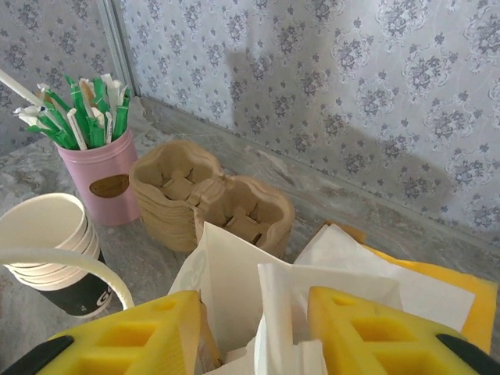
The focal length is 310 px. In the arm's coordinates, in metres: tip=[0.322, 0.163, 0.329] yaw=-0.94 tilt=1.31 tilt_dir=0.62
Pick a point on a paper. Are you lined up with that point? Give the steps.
Paper: pixel (430, 298)
Spot straight below the gripper: below the picture
Offset right in the picture ~ 0.220 m
Offset up in the picture ~ 0.142 m
Picture right, in the arm's axes = (cos(yaw), sin(yaw)) = (cos(-0.94), sin(-0.94)) = (0.590, -0.808)
Picture up, in the arm's axes = (-sin(yaw), cos(yaw)) = (0.808, 0.590)
Move = offset right * picture right + offset up * picture up = 0.220 * (0.590, -0.808) + 0.142 * (0.808, 0.590) = (0.245, -0.094) m
New position = tip + move = (0.322, 0.163) + (0.245, -0.094) = (0.567, 0.069) m
Distance to move = sqrt(0.245**2 + (-0.094)**2) = 0.262 m
Lined up (within 0.02 m)? 0.262 >= 0.02, so no
